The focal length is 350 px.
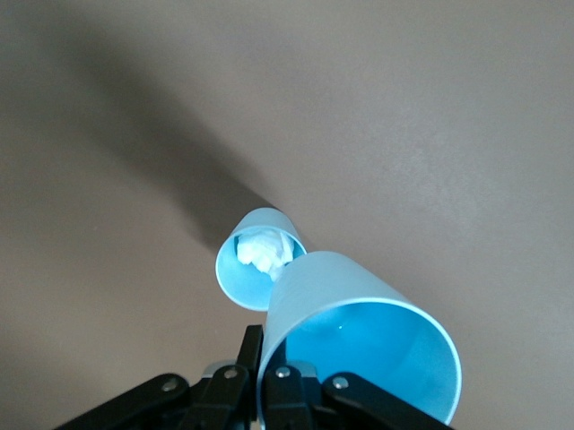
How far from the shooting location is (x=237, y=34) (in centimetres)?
30.1

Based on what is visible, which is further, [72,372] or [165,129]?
[72,372]

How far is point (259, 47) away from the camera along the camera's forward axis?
0.30 meters

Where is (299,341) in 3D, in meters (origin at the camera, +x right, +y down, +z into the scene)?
(0.006, 0.075, 0.208)

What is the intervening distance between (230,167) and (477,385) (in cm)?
39.9

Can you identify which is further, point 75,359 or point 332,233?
point 75,359

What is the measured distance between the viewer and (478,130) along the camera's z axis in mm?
330

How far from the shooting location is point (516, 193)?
35.1cm

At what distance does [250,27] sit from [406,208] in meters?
0.23

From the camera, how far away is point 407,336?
17.6 cm

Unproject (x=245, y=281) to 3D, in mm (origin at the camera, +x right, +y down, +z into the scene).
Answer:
(-39, 59, 311)

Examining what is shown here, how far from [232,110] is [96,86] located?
12.5 centimetres

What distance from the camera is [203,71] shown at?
310mm

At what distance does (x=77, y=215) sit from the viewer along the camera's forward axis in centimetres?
35.1

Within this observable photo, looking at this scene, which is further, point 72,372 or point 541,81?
point 72,372

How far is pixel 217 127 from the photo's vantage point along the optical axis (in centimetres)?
32.6

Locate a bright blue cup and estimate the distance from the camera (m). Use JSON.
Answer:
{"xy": [359, 344], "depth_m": 0.201}

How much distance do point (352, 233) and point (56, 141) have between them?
30.3 centimetres
